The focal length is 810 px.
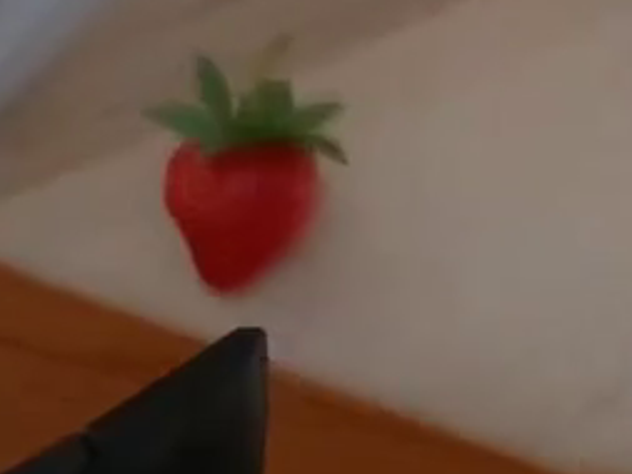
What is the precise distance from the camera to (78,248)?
0.613 feet

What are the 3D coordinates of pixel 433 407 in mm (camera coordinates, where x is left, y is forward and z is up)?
(-25, 171, -36)

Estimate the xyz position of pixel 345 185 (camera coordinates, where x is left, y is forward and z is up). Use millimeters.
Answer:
(-7, 183, 12)

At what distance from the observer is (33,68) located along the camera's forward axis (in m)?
0.19

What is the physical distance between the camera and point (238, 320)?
17.9cm

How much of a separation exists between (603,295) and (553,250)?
1.5cm

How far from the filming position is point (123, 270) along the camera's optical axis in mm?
185

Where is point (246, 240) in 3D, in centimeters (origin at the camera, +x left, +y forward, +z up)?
(1.4, 17.1, -0.1)

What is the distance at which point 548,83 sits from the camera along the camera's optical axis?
18.4 centimetres

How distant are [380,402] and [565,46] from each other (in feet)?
0.30

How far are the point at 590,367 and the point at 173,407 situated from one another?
4.55 inches

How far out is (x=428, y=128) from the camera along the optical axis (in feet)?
0.60

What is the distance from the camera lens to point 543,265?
176 millimetres

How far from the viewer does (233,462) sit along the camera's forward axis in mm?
89

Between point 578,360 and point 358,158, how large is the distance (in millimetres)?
66

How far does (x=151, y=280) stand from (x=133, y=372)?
21 millimetres

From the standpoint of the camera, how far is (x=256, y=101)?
0.604 ft

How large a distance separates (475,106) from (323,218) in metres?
0.04
